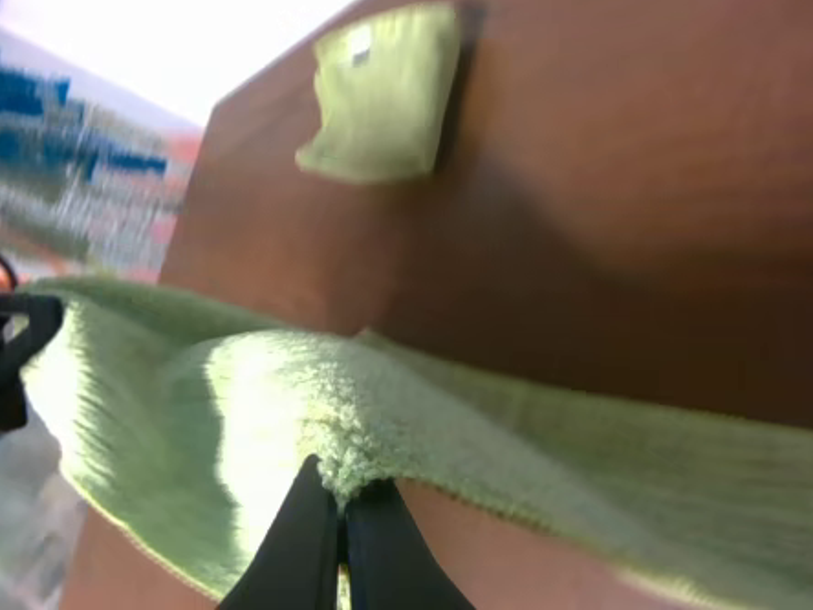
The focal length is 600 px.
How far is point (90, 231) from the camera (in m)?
1.128
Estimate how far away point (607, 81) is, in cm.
33.4
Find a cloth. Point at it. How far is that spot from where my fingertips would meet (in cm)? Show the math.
Where the fingertips would meet: at (330, 496), depth: about 9.5 cm
Cloth: at (387, 59), depth: about 46.4 cm
Forward = object depth - fingertip depth = 46.4 - 9.5 = 36.9 cm
Right of the fingertips: about 4.4 cm
Down from the fingertips: about -20.5 cm
Straight-line distance = sqrt(forward^2 + right^2 + down^2) = sqrt(36.9^2 + 4.4^2 + (-20.5)^2) = 42.4 cm
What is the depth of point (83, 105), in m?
1.119
